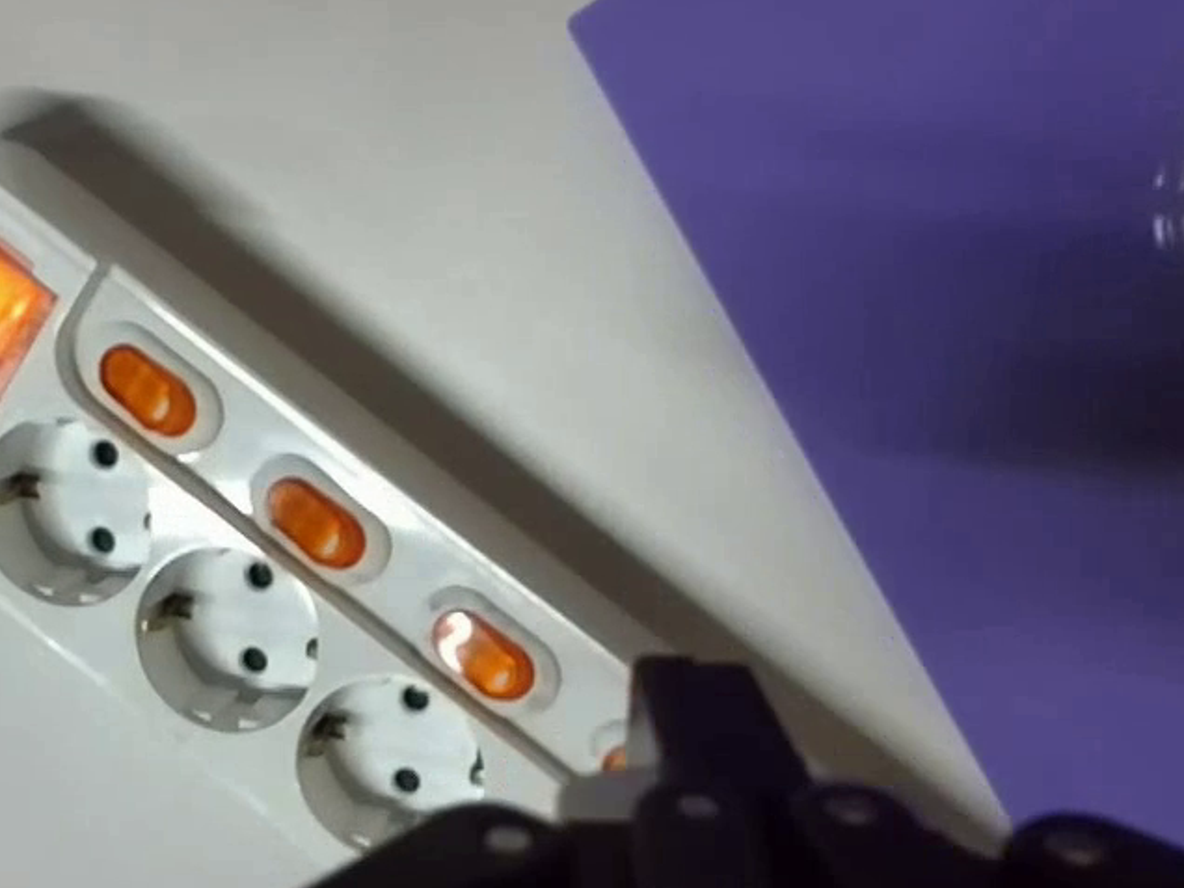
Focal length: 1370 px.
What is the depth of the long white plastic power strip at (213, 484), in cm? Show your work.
Physical size: about 7.8 cm
Edge pixels: (75, 664), (305, 366)
Apparent size = sqrt((305 - 75)^2 + (664 - 366)^2) = 376 px
Depth = focal length * physical size / apparent size = 1370 * 7.8 / 376 = 28.4 cm
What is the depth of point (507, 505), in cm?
29.6
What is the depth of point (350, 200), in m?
0.288
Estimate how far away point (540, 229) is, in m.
0.280
